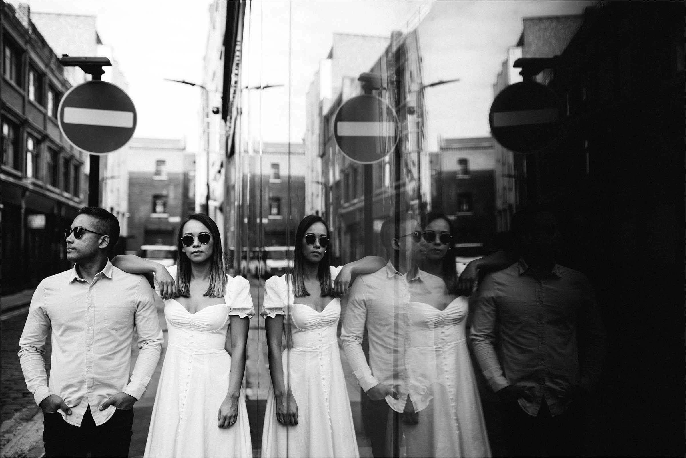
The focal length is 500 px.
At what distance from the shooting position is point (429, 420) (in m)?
2.86

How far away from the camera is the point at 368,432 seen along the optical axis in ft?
9.47

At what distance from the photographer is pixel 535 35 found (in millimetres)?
3037

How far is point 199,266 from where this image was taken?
8.64 feet

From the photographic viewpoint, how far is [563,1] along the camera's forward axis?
2.99 meters

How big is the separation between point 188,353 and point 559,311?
79.4 inches

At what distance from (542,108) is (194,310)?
2.32 meters

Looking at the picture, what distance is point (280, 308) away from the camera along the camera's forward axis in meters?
2.71

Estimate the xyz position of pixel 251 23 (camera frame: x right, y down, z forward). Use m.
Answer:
(-0.68, -1.52, 3.69)

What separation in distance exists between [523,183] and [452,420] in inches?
56.7

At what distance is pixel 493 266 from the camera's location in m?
2.94

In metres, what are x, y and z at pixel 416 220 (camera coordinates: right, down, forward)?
(0.44, -0.05, 3.02)

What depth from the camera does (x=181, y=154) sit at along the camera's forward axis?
10.4 feet

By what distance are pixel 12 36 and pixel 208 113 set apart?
122cm

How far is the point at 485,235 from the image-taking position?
2986 millimetres

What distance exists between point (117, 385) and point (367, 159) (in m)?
1.89

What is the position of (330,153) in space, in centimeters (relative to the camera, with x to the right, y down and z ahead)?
(-8, -47, 310)

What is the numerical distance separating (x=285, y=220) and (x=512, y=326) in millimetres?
1454
